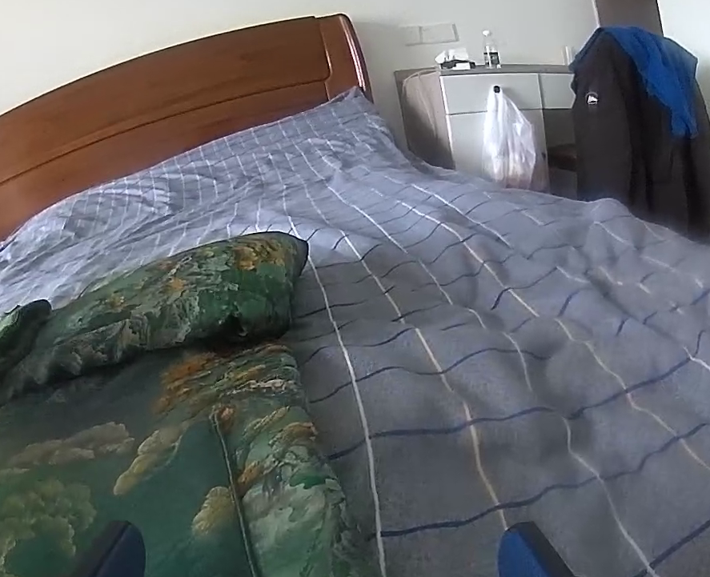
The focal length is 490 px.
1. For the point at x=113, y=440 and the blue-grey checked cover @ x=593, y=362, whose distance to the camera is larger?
The blue-grey checked cover @ x=593, y=362
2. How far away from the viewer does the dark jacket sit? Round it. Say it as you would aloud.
One hundred twenty-two centimetres
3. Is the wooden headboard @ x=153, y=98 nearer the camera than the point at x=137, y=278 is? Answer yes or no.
No
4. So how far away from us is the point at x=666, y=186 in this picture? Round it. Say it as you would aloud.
One hundred twenty-two centimetres
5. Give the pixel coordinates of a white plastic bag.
x=509, y=142
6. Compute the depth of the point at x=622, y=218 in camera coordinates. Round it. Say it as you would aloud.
Forty-four centimetres
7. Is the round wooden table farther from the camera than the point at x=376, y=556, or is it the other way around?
No round wooden table visible
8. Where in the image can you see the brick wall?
Not in view
